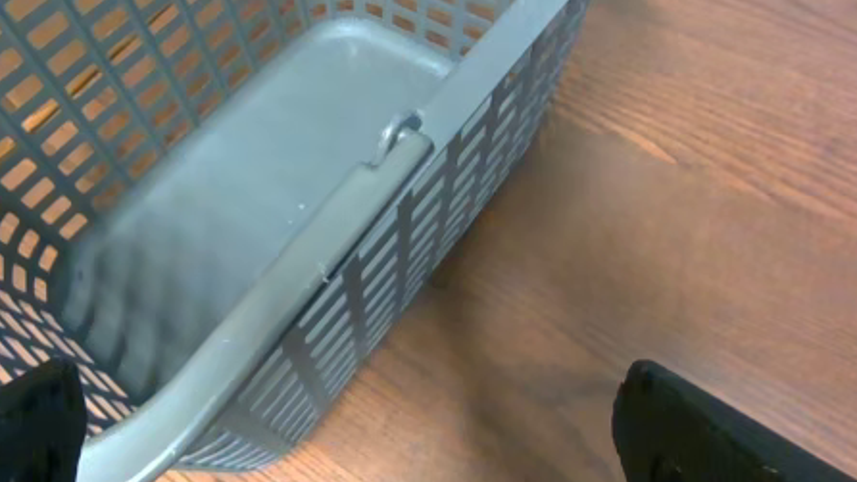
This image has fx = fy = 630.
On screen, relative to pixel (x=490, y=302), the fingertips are lower.
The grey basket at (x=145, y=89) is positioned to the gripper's left.
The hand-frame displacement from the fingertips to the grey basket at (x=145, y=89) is 0.148 m to the left, 0.075 m down and 0.371 m forward.
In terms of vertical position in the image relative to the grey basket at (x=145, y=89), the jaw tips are further down.
